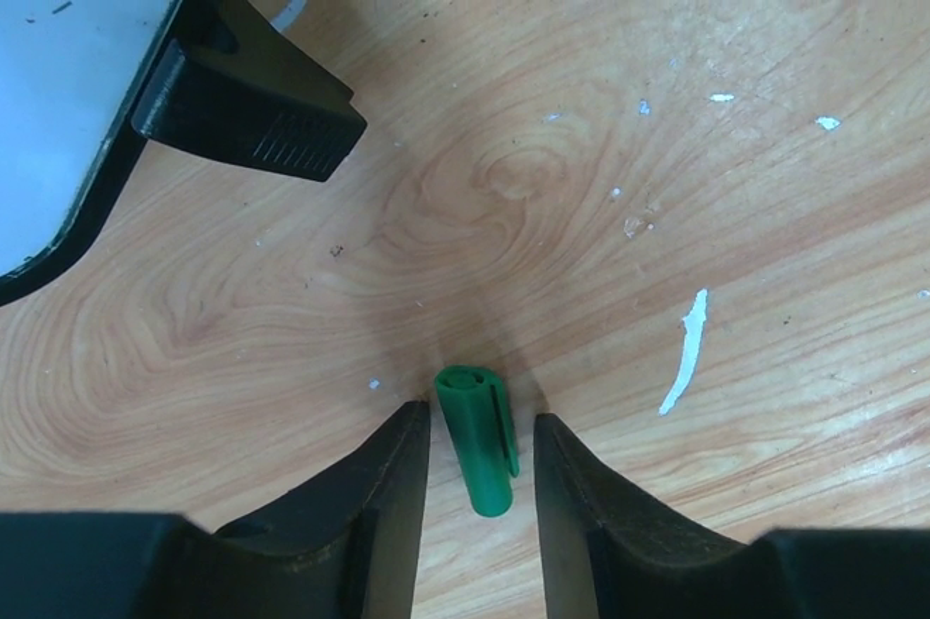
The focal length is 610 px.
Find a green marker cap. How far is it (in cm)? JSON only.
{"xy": [473, 395], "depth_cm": 13.7}
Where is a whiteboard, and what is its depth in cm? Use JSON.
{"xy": [3, 74], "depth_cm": 7.2}
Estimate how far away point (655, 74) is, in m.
0.109
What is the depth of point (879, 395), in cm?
14.5
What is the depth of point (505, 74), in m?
0.110
